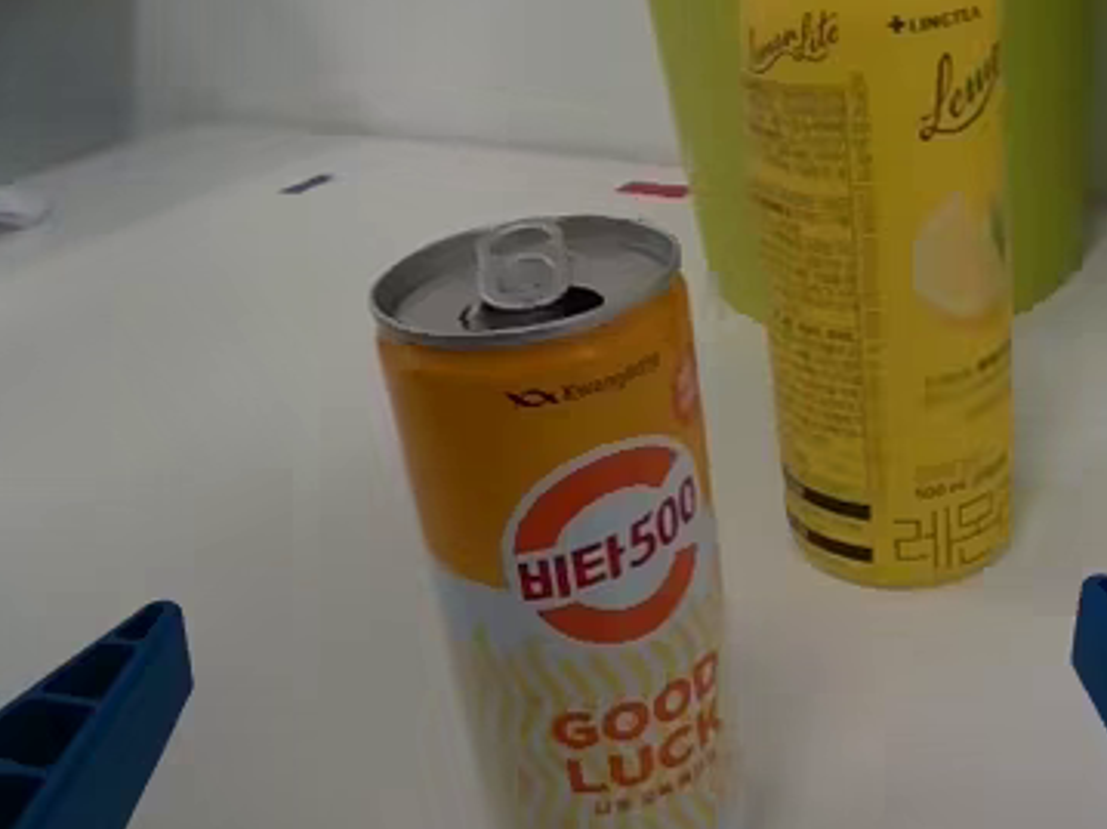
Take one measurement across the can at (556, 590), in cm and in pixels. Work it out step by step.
Actual size ≈ 4.9 cm
Edges: (442, 610), (719, 564)
Size in the image = √((719 − 442)² + (610 − 564)²) = 281 px
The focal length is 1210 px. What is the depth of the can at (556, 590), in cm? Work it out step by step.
Depth = focal length × actual size ÷ size in the image = 1210 × 4.9 ÷ 281 = 21.1 cm
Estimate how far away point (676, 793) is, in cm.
21.6
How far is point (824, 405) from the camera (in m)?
0.309
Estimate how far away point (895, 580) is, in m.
0.320
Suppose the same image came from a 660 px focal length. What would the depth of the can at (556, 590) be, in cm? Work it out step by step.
Depth = focal length × actual size ÷ size in the image = 660 × 4.9 ÷ 281 = 11.5 cm
